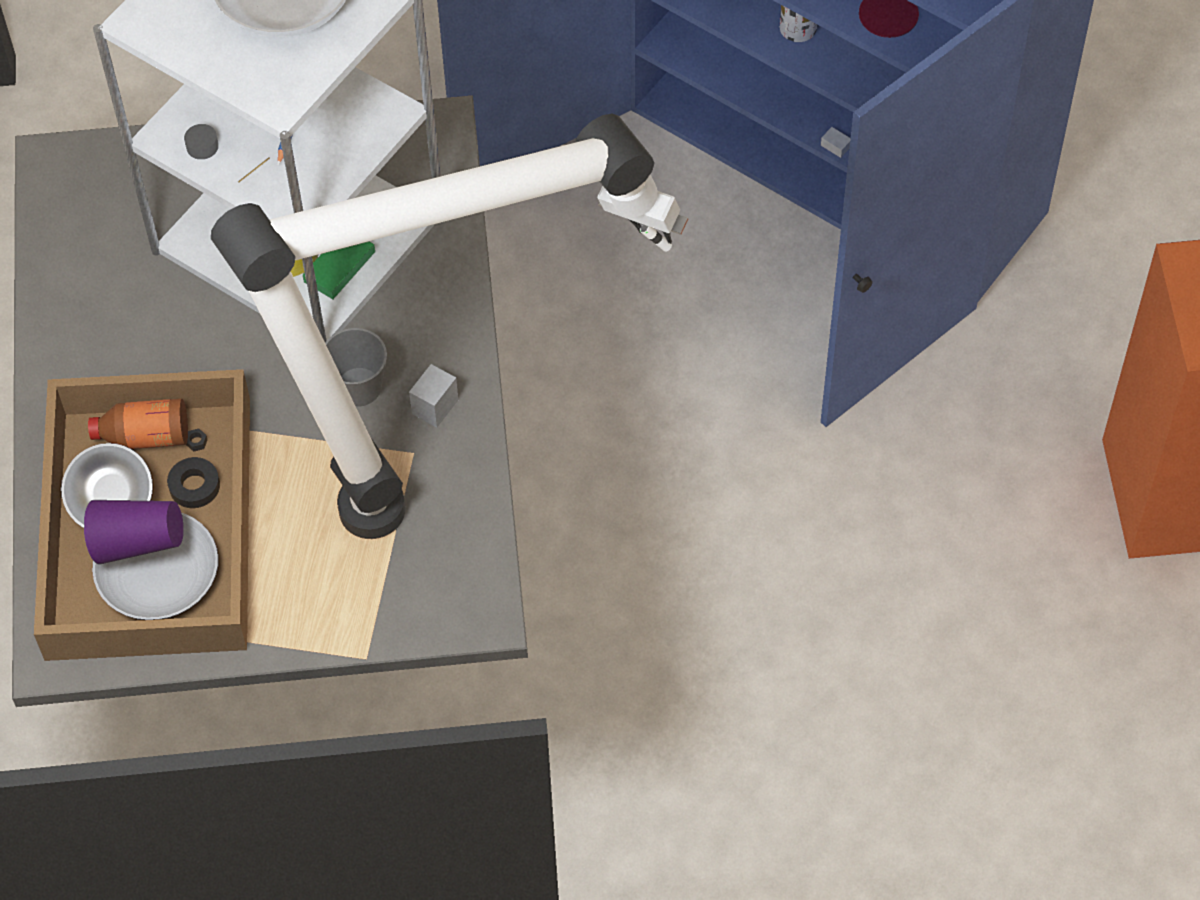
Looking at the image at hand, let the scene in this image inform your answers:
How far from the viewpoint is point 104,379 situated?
374.0 cm

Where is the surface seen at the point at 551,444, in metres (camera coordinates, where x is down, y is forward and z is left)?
(-0.009, 4.795, 0.083)

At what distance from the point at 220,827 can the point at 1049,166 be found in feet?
7.199

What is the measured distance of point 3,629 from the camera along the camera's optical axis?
15.185 ft

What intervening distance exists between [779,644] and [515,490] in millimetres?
525

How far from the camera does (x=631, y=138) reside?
3330 millimetres

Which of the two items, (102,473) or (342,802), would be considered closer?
(342,802)

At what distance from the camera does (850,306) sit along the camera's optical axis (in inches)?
177.58

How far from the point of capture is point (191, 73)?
3.474m

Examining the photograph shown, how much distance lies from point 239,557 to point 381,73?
180.8 centimetres

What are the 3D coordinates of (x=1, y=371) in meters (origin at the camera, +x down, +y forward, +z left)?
(-0.136, 4.883, 1.039)

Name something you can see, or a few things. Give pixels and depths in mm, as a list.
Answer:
- bowl (104, 478): 3692 mm
- cup (359, 362): 3820 mm

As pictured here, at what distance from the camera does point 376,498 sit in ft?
11.876

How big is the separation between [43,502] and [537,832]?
79.8 cm

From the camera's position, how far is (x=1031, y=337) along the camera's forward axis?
4892mm

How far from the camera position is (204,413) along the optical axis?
12.454 feet

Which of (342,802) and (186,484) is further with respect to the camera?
(186,484)

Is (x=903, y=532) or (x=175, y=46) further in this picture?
(x=903, y=532)
